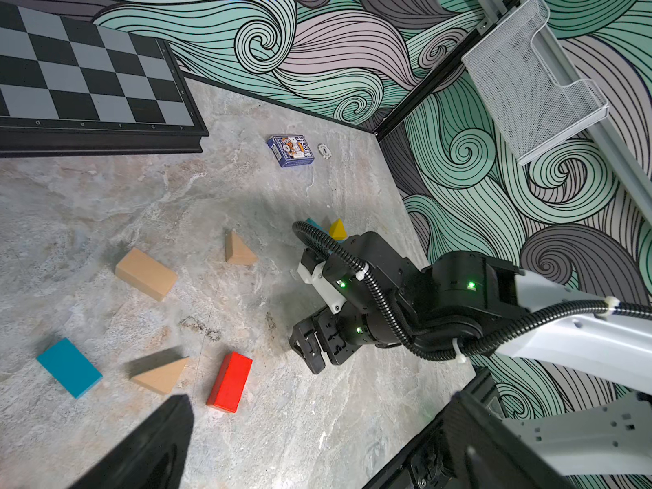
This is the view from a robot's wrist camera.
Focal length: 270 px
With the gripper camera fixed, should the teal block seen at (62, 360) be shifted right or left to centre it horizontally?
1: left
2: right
2

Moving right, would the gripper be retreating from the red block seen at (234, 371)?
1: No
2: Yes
2

